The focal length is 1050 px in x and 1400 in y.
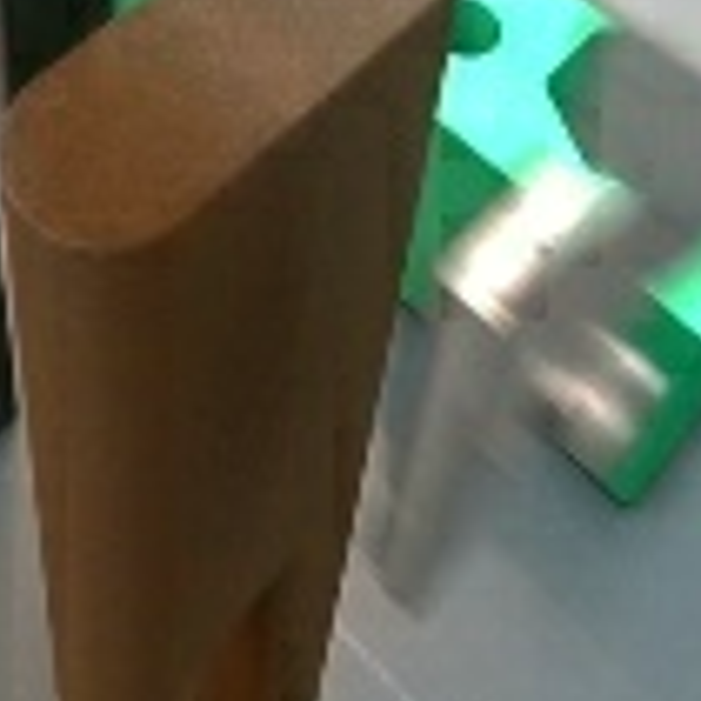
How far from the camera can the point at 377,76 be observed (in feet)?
0.42

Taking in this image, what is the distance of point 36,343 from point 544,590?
0.617 ft

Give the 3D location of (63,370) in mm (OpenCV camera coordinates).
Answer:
(-32, 1, 115)

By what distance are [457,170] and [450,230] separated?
0.56 inches

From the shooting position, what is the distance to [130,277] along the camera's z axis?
107 mm

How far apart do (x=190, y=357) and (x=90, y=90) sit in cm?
2.5

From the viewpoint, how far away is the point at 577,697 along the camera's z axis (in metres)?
0.26

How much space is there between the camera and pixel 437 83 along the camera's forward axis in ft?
0.47

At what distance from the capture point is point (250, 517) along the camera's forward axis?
15.4 centimetres

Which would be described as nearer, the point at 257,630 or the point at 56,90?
the point at 56,90

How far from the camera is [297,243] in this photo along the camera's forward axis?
129 millimetres

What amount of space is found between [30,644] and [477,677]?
11.0 cm

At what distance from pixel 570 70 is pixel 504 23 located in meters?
0.02

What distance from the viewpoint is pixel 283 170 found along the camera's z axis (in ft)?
0.39

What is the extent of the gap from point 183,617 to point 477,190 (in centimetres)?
15.9

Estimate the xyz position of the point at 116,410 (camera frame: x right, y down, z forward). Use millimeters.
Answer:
(-26, 5, 117)

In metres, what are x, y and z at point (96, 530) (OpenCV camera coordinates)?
(-0.032, 0.017, 0.130)

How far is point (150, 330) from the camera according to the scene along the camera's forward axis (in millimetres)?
112

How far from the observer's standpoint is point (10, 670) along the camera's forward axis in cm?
23.9

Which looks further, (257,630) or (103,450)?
(257,630)
